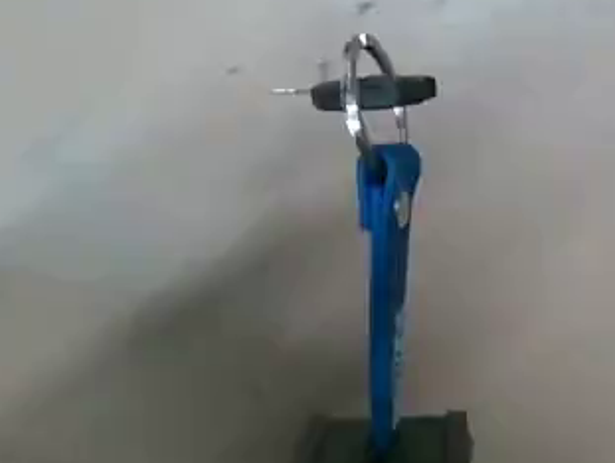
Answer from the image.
The spot at [86, 270] lies at roughly 36.3 centimetres from the camera.
The spot at [523, 252] sits 34.0 centimetres from the camera.
The distance from the camera to the spot at [18, 194] is 35.7 centimetres.
The spot at [48, 103] lies at roughly 34.5 centimetres from the camera.
